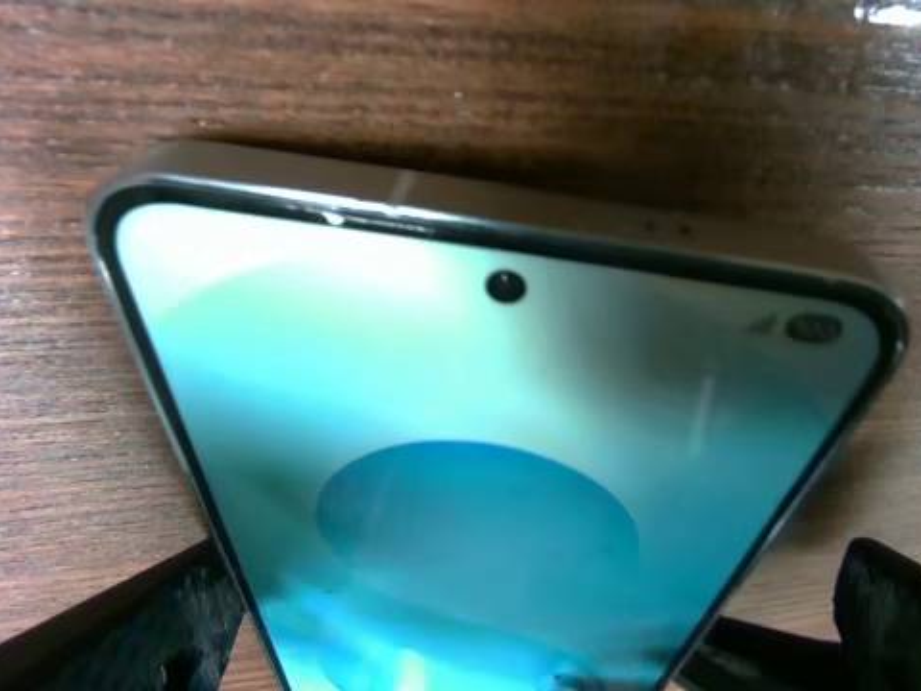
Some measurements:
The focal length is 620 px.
delta to the phone (gripper frame) (millimeters) ... left by 2, then up by 39, then back by 14
